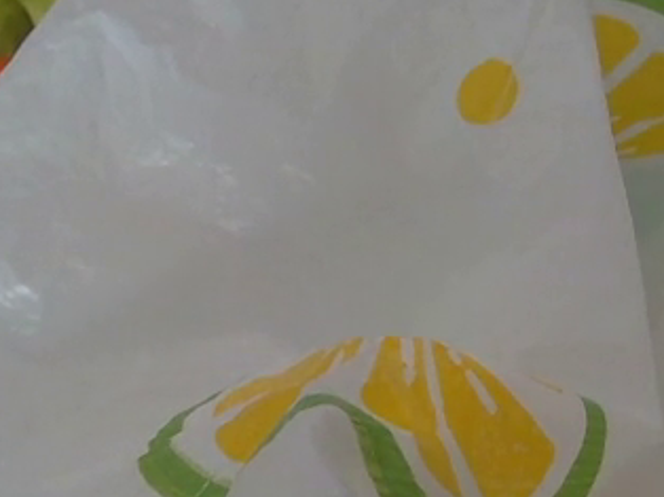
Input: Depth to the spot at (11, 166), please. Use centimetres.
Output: Approximately 20.3 cm
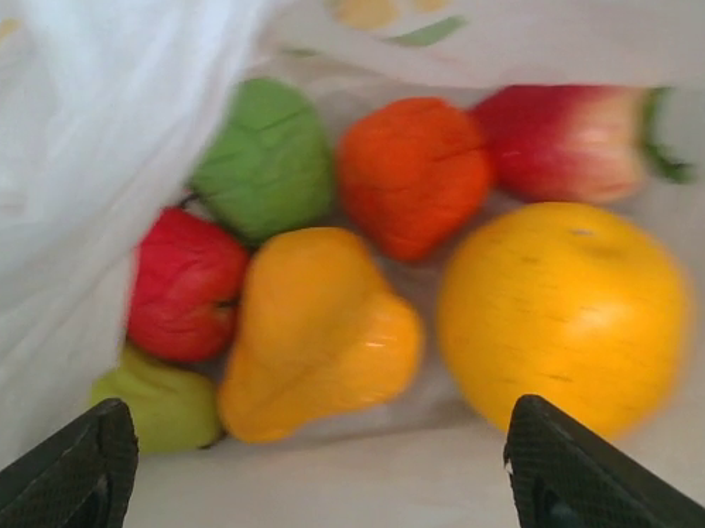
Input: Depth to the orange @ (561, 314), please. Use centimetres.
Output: Approximately 15.9 cm
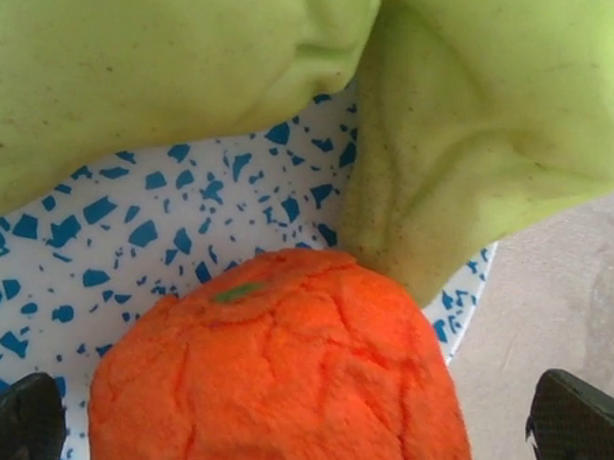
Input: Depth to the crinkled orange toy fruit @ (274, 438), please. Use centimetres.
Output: Approximately 6.2 cm
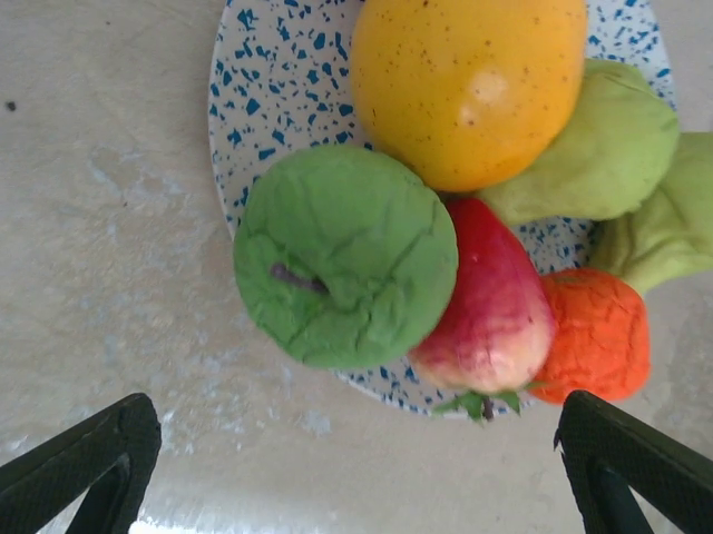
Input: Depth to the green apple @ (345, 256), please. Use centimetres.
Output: Approximately 10.9 cm
